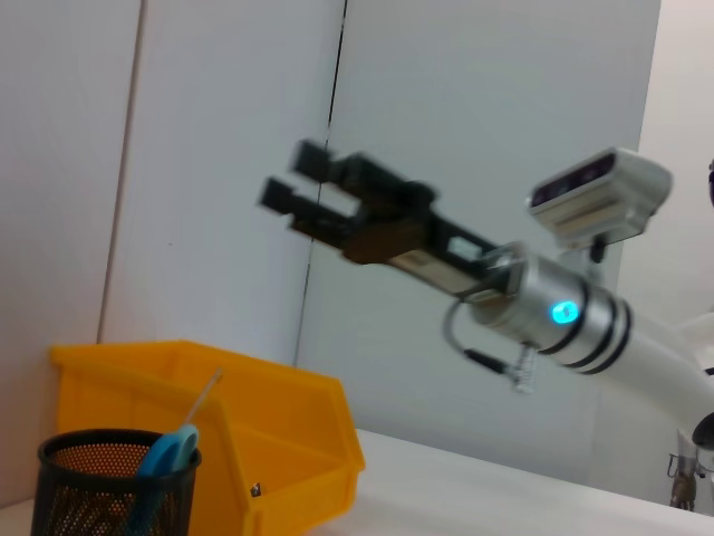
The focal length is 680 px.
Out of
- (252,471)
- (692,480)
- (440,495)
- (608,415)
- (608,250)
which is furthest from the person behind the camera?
(608,415)

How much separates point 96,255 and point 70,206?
50 mm

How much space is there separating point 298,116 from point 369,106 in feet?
0.391

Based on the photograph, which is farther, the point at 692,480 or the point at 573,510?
the point at 692,480

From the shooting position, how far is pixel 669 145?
2.506 meters

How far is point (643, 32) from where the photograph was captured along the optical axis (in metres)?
0.806

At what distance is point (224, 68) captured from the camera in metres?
0.685

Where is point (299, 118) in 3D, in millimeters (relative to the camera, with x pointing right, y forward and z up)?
(-63, 855, 191)

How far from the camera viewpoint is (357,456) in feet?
1.791

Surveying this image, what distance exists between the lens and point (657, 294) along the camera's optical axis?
8.180 ft

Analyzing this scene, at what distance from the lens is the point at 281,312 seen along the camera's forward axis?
2.939 feet

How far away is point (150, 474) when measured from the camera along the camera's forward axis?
341 mm

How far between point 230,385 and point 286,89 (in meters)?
0.378

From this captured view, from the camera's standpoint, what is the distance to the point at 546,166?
842mm

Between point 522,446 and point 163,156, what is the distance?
55.2 cm

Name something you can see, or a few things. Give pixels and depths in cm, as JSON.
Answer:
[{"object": "pen holder", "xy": [102, 493], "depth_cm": 32.5}, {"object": "trash can", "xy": [268, 448], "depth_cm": 58.0}]

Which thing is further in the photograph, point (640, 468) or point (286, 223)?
point (640, 468)

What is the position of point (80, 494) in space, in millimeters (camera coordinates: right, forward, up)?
(-127, 325, -106)
